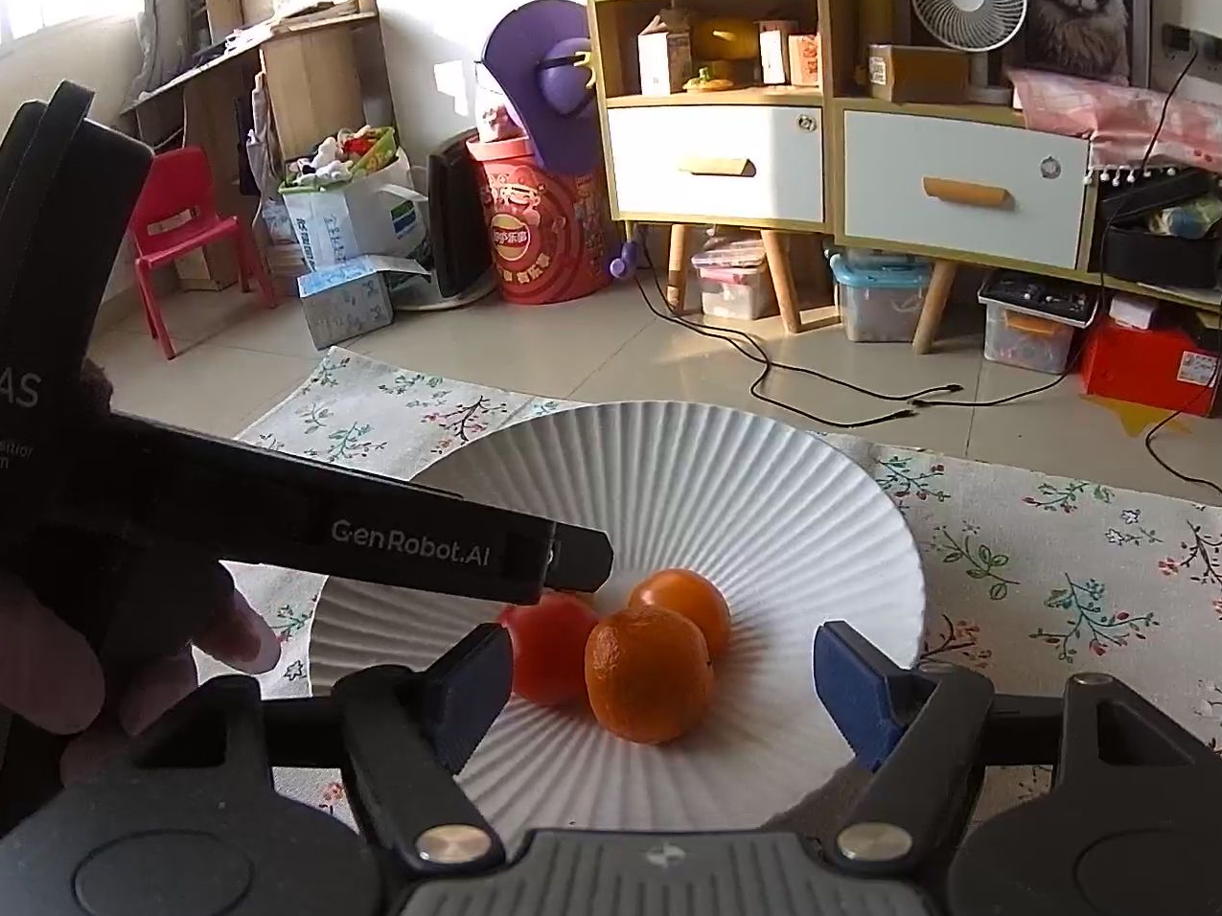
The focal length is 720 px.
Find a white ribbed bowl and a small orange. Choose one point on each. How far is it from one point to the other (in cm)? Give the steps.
White ribbed bowl: pixel (745, 499), depth ≈ 28.2 cm
Small orange: pixel (649, 673), depth ≈ 19.7 cm
Gap in the image plane ≈ 5.9 cm
Depth gap = 28.2 − 19.7 = 8.5 cm
Total distance = √(gap in the image plane² + depth gap²) = √(5.9² + 8.5²) = 10.3 cm
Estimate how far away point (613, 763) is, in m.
0.202
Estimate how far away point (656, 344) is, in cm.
119.8
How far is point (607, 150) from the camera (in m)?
1.106
